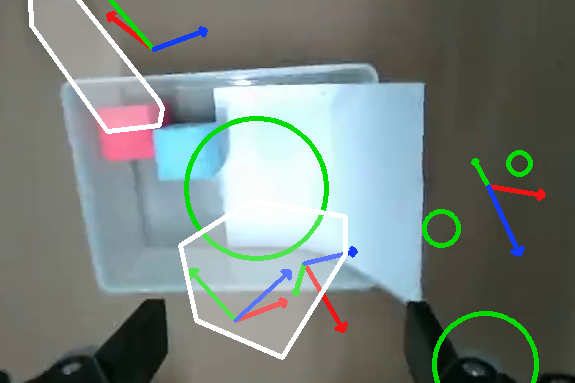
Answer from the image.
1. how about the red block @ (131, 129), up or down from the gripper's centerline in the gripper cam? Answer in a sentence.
For pointing at the red block @ (131, 129), the required shift in the wrist image is up.
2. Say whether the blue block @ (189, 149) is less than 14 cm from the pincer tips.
Nope.
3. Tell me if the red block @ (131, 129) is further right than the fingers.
Nope.
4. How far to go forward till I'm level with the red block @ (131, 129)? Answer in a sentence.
Counting only the direction the gripper points, the red block @ (131, 129) is ahead of the jaw tips by 30.5 cm.
